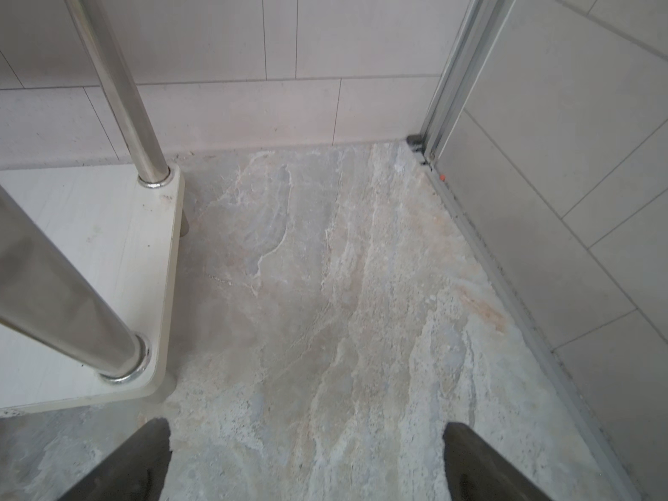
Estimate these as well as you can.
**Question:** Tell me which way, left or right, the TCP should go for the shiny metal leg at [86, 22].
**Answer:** Left

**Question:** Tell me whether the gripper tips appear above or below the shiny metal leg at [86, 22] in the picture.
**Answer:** Below

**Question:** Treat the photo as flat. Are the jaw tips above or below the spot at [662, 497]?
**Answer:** Above

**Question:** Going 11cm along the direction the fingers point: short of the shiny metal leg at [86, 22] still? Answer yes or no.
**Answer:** Yes

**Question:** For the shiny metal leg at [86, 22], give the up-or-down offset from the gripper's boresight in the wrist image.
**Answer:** 13.4cm up

